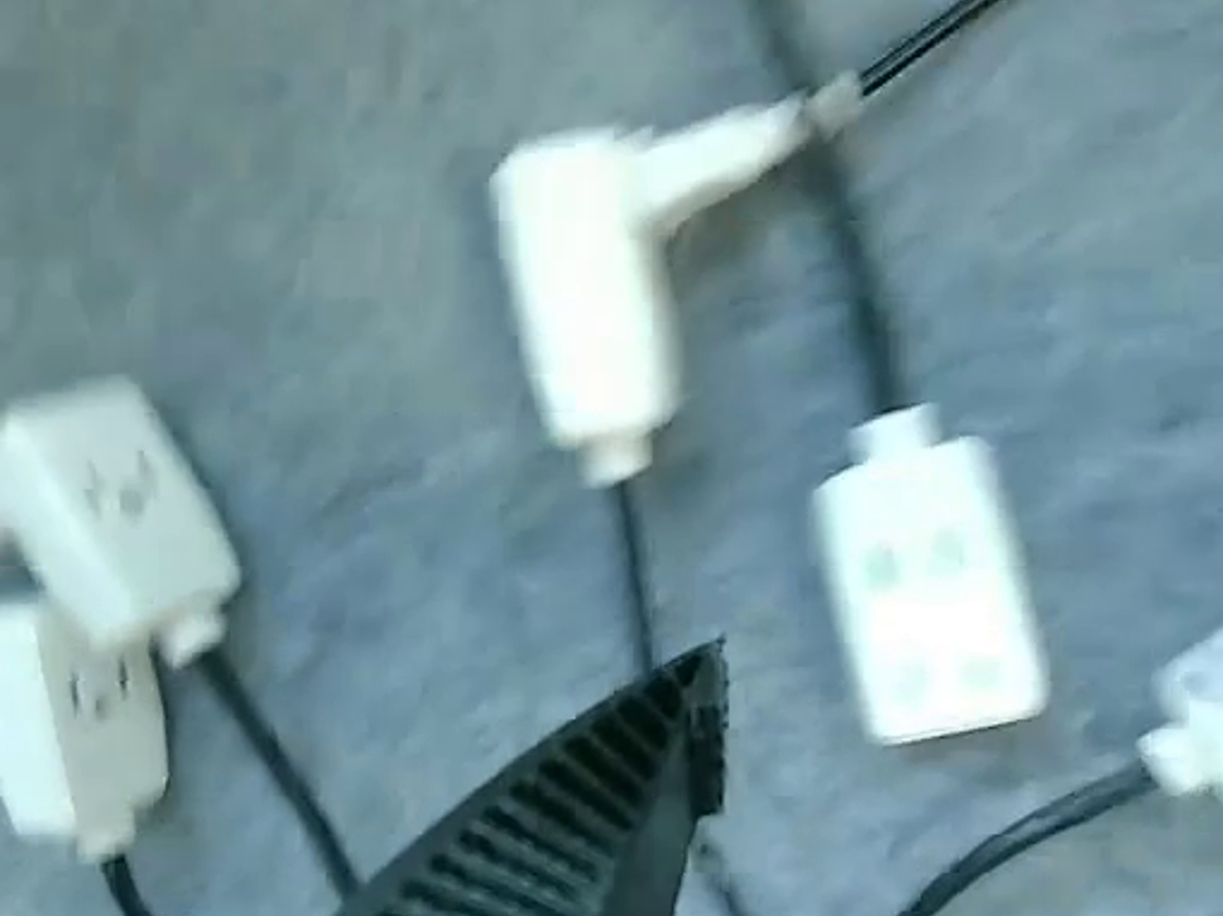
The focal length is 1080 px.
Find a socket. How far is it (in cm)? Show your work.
Position in the image: (929, 579)
Edges: (884, 415), (964, 731)
Span in the image = √((964 − 884)² + (731 − 415)²) = 326 px
Physical span ≈ 6.1 cm
Depth = focal length × physical span ÷ span in the image = 1080 × 6.1 ÷ 326 = 20.2 cm
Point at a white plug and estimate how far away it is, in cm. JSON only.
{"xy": [591, 264], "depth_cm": 19.5}
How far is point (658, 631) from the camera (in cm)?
22.8
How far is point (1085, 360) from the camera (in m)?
0.201
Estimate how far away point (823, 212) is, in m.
0.212
